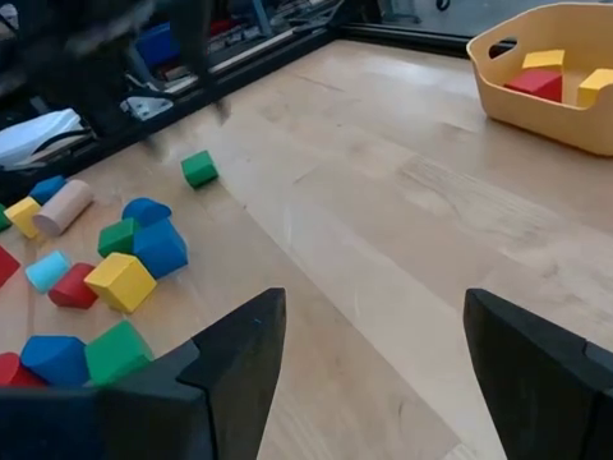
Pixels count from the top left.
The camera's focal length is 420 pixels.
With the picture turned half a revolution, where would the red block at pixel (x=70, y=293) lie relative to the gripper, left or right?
right
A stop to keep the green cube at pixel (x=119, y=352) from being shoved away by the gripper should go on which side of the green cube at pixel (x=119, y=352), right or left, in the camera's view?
left
